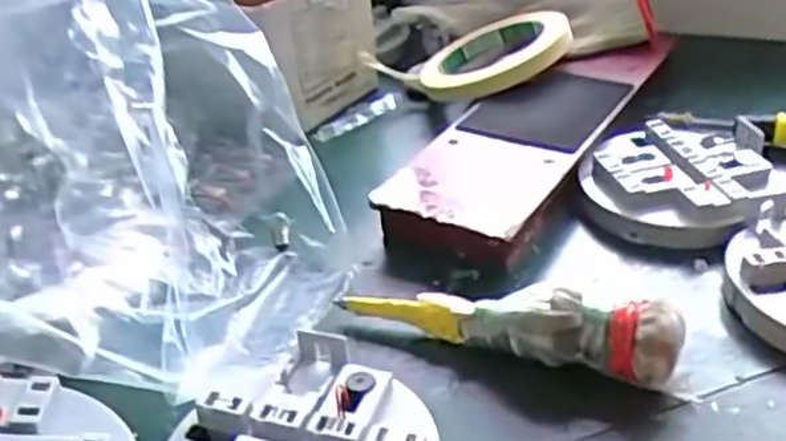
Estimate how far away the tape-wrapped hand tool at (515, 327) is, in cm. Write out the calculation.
Opposite edges: (334, 301), (670, 377)
Actual size across the view ≈ 15.0 cm
Size in pixels = √((670 − 334)² + (377 − 301)²) = 344 px
Focal length ≈ 830 px
Depth = focal length × actual size ÷ size in pixels = 830 × 15.0 ÷ 344 = 36.2 cm
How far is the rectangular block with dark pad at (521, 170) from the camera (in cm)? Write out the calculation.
Opposite edges: (413, 250), (665, 34)
Actual size across the view ≈ 20.9 cm
Size in pixels = √((665 − 413)² + (250 − 34)²) = 332 px
Depth = focal length × actual size ÷ size in pixels = 830 × 20.9 ÷ 332 = 52.2 cm
